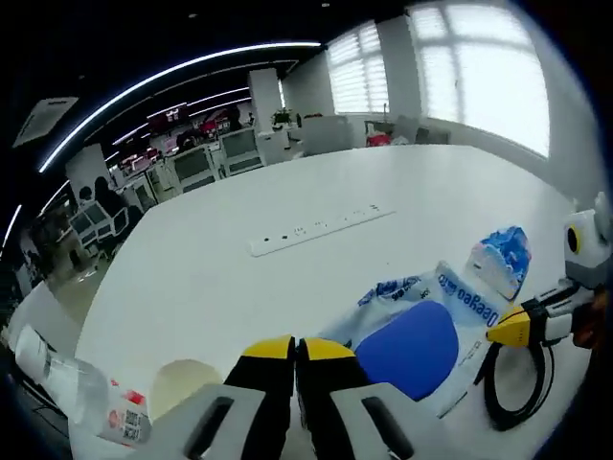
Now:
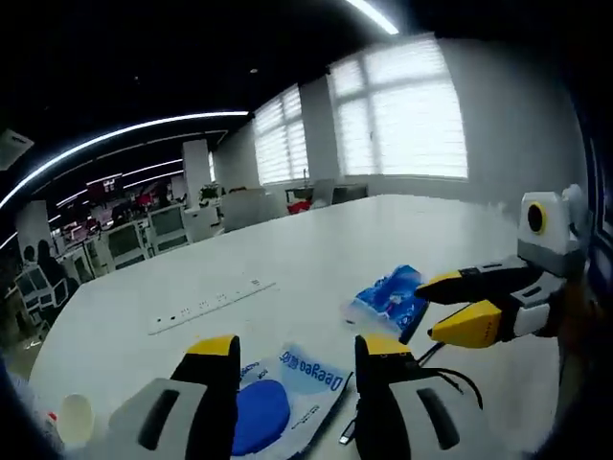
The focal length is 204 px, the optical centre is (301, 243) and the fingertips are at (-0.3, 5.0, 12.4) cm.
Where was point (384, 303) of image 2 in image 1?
[507, 257]
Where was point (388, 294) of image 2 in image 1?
[510, 249]
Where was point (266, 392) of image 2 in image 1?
[432, 316]
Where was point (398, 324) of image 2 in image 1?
[516, 279]
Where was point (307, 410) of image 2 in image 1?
[472, 345]
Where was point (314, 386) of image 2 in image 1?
[473, 319]
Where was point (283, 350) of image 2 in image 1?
[437, 272]
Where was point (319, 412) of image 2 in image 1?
[481, 346]
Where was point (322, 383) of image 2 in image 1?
[479, 317]
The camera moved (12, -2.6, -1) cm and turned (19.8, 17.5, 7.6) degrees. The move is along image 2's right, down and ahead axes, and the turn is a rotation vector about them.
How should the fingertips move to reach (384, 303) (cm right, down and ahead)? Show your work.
Same point in image 1: (507, 257)
Lens distortion: too large to triangulate
Estimated depth ≈ 24.9 cm
Right of the camera ≈ 11.1 cm
Down from the camera ≈ 8.1 cm
From the fingertips = (right, down, depth) - fingertips = (11.1, 8.1, 24.9) - (-0.3, 5.0, 12.4) = (11.4, 3.1, 12.5) cm
Between the fingers? no
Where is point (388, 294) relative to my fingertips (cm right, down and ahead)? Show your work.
Same point in image 1: (510, 249)
Lens distortion: too large to triangulate
Estimated depth ≈ 26.1 cm
Right of the camera ≈ 12.2 cm
Down from the camera ≈ 7.2 cm
From the fingertips = (right, down, depth) - fingertips = (12.2, 7.2, 26.1) - (-0.3, 5.0, 12.4) = (12.5, 2.2, 13.7) cm
Between the fingers? no
